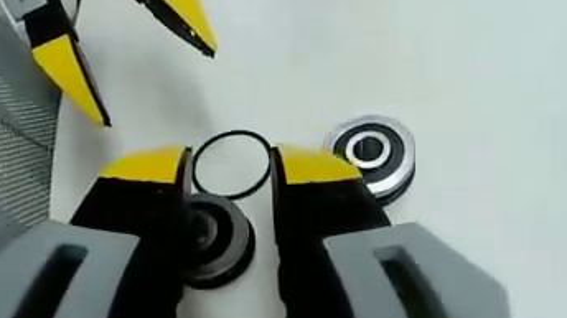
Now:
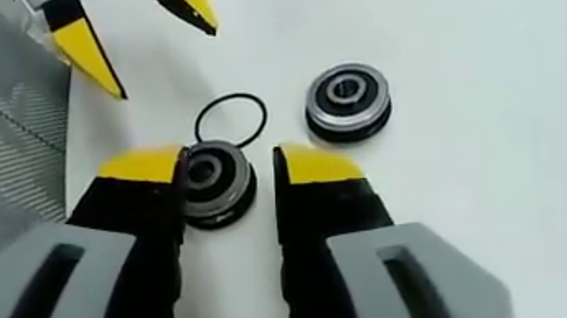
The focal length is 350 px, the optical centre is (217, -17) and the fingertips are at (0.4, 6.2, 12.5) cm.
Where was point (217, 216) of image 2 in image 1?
[215, 278]
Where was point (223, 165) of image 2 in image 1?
[219, 226]
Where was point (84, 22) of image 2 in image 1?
[68, 38]
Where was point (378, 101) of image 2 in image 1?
[404, 165]
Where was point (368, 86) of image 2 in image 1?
[393, 147]
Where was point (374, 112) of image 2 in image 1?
[400, 178]
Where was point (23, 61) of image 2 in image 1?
[14, 61]
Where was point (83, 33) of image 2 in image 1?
[65, 52]
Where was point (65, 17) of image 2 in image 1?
[47, 31]
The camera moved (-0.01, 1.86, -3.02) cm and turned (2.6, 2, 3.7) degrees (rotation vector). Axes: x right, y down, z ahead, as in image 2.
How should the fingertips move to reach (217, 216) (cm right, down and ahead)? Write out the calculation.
In image 1: (215, 278)
Lens distortion: too large to triangulate
Estimated depth: about 12.6 cm
Right of the camera: about 0.0 cm
Down from the camera: about 10.0 cm
Offset = (right, down, depth) - fingertips = (0.0, 10.0, 12.6) - (0.4, 6.2, 12.5) = (-0.4, 3.8, 0.1) cm
Is that point where the fingertips would close? no
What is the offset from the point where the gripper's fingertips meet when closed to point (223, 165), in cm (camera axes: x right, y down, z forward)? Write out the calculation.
In image 1: (219, 226)
Lens distortion: too large to triangulate
Estimated depth: about 14.5 cm
Right of the camera: about 0.3 cm
Down from the camera: about 8.4 cm
Offset = (right, down, depth) - fingertips = (0.3, 8.4, 14.5) - (0.4, 6.2, 12.5) = (-0.1, 2.2, 2.0) cm
Is that point where the fingertips would close? no
